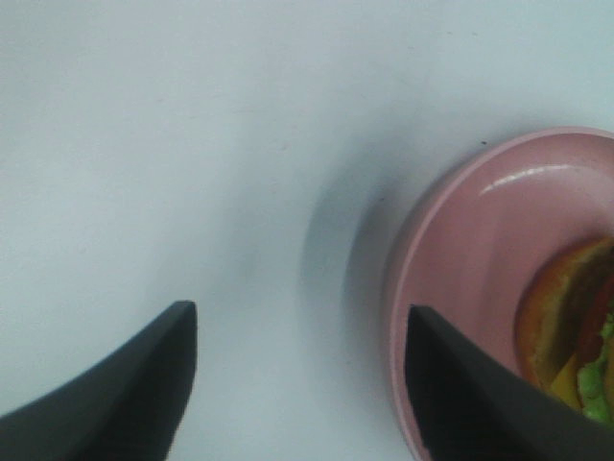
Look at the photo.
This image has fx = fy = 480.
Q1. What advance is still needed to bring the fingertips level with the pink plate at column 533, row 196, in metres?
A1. Around 0.128 metres to go.

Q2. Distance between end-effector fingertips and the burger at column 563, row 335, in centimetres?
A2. It measures 17.3 centimetres.

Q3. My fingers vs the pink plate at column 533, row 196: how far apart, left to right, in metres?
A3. Just about 0.117 metres to the right.

